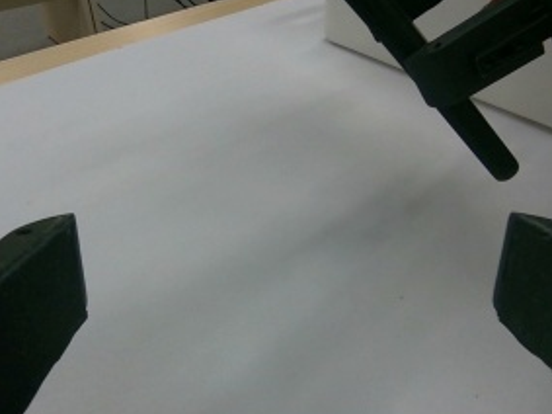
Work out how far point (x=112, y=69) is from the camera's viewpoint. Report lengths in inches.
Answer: Approximately 15.2 inches
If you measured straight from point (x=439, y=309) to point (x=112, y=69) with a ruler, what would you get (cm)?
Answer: Approximately 34.0 centimeters
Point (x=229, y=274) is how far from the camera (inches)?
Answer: Approximately 9.0 inches
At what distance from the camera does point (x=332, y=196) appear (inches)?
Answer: Approximately 11.0 inches
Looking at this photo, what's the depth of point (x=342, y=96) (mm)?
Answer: Approximately 374 millimeters
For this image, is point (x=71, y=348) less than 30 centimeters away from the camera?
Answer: Yes
